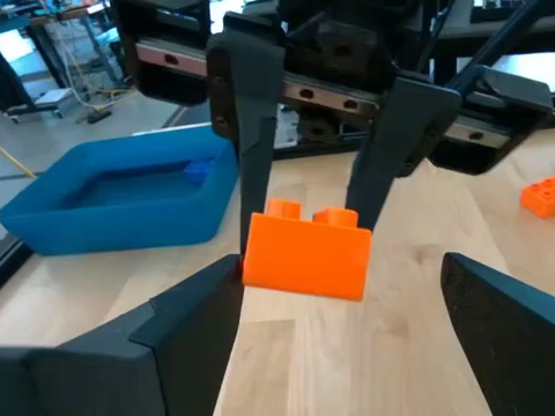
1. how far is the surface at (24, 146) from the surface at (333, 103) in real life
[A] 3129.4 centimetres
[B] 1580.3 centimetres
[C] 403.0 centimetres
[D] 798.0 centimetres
C
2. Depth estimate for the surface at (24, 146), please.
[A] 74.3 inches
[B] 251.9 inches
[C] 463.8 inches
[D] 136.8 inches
D
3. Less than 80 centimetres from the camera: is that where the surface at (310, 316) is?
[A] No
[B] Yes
B
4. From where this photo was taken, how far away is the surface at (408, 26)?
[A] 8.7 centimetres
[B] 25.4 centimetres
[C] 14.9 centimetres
C
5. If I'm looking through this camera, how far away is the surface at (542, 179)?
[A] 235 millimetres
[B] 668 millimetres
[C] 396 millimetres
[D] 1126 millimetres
C
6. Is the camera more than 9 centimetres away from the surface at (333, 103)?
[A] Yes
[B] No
A
